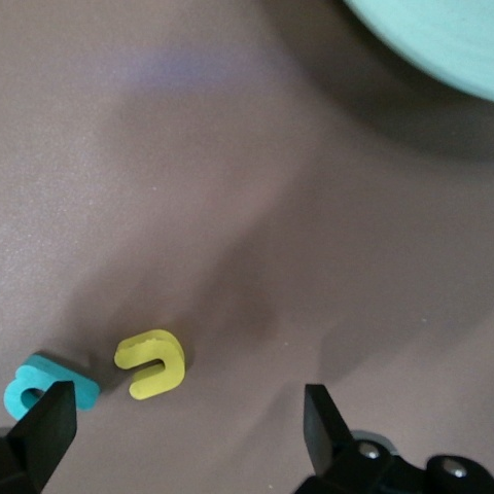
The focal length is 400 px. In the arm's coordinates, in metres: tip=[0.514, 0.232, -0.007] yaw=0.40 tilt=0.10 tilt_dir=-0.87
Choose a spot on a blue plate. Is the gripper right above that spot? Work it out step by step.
Blue plate: pixel (483, 46)
Going straight down, the gripper lands at: (193, 392)
Offset right in the picture ≈ 0.100 m
Offset up in the picture ≈ 0.130 m
Picture right, in the arm's axes = (cos(yaw), sin(yaw)) = (cos(0.40), sin(0.40)) = (0.921, 0.389)
Picture up, in the arm's axes = (-sin(yaw), cos(yaw)) = (-0.389, 0.921)
Move = offset right · picture right + offset up · picture up = 0.100 · (0.921, 0.389) + 0.130 · (-0.389, 0.921) = (0.042, 0.159) m
Goal = tip + move = (0.514, 0.232) + (0.042, 0.159) = (0.556, 0.391) m
Distance to move = √(0.042² + 0.159²) = 0.164 m
Lined up (within 0.02 m)? 0.164 ≥ 0.02, so no
